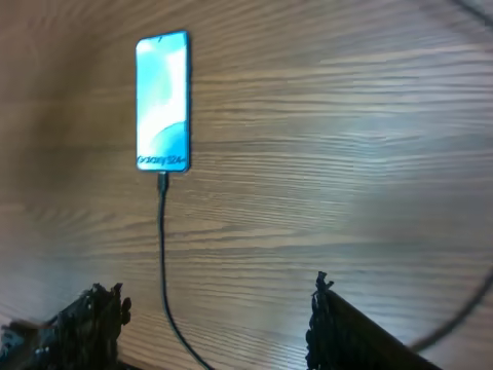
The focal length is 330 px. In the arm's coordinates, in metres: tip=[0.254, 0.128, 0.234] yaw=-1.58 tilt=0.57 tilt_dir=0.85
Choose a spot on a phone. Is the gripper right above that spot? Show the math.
Phone: pixel (163, 49)
Spot straight below the gripper: (333, 205)
Error right in the image ≈ -0.190 m
Error up in the image ≈ 0.169 m
Image right, in the arm's axes = (cos(yaw), sin(yaw)) = (cos(-1.58), sin(-1.58)) = (-0.009, -1.000)
Image up, in the arm's axes = (-sin(yaw), cos(yaw)) = (1.000, -0.009)
Move = error right × image right + error up × image up = -0.190 × (-0.009, -1.000) + 0.169 × (1.000, -0.009) = (0.171, 0.188) m
Target = tip + move = (0.254, 0.128) + (0.171, 0.188) = (0.425, 0.316) m
Length of the move = √(0.171² + 0.188²) = 0.254 m
Lined up (within 0.02 m)? 0.254 ≥ 0.02, so no
